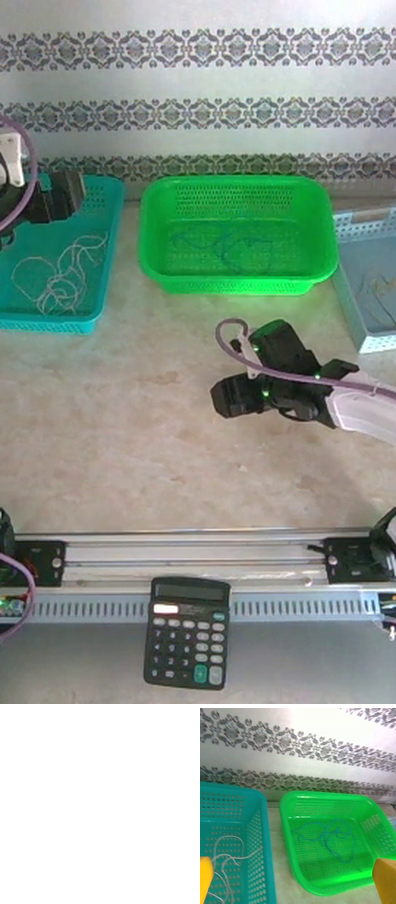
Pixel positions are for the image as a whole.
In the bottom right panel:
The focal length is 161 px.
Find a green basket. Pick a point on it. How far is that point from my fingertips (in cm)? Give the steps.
Where the fingertips would meet: pixel (292, 865), depth ≈ 9.4 cm
Green basket: pixel (286, 831), depth ≈ 36.2 cm
Ahead = object depth − fingertip depth = 36.2 − 9.4 = 26.8 cm
Right of the fingertips ≈ -1.2 cm
Down from the fingertips ≈ 1.9 cm
Distance = √(ahead² + right² + down²) = √(26.8² + (-1.2)² + 1.9²) = 26.9 cm
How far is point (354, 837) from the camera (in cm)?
55.7
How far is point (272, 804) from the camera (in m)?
0.532
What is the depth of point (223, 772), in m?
0.403
